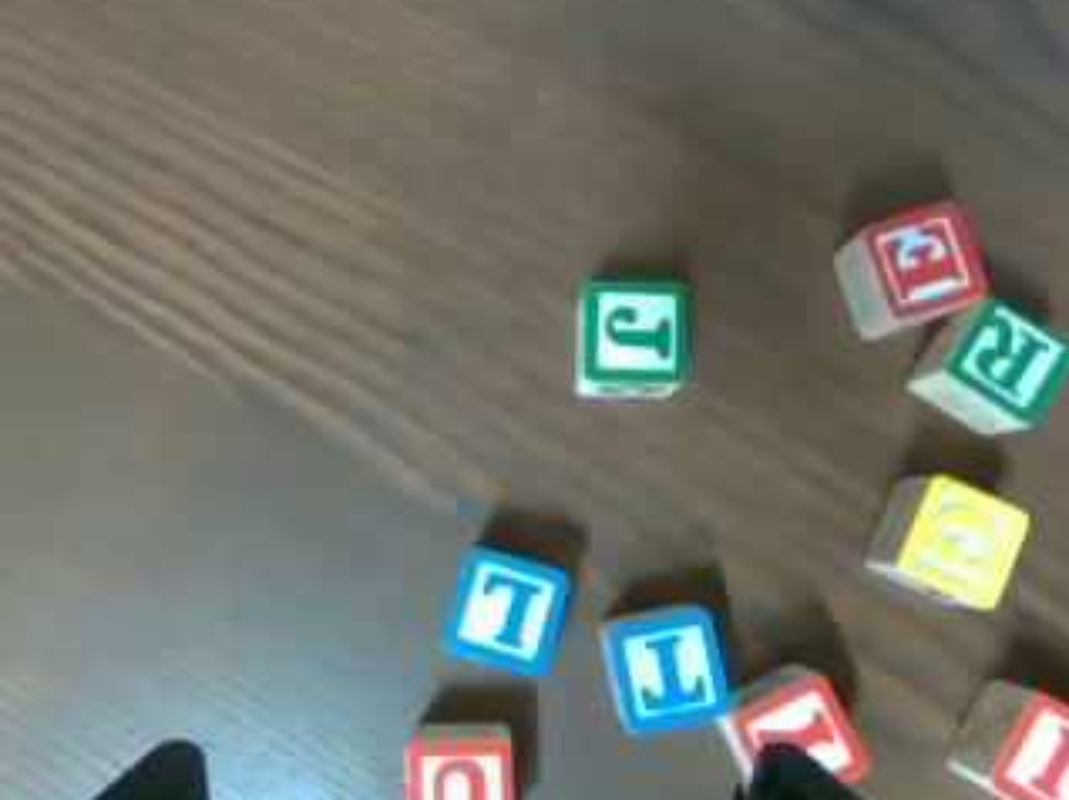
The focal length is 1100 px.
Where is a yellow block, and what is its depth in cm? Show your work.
Pixel: (953, 536)
Endpoints: (928, 592), (970, 486)
Size in the image = √((970 − 928)² + (592 − 486)²) = 114 px
True size ≈ 3.3 cm
Distance from the camera = focal length × true size ÷ size in the image = 1100 × 3.3 ÷ 114 = 31.8 cm
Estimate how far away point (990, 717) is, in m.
0.322
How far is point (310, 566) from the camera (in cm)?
34.7
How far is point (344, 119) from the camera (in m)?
0.363
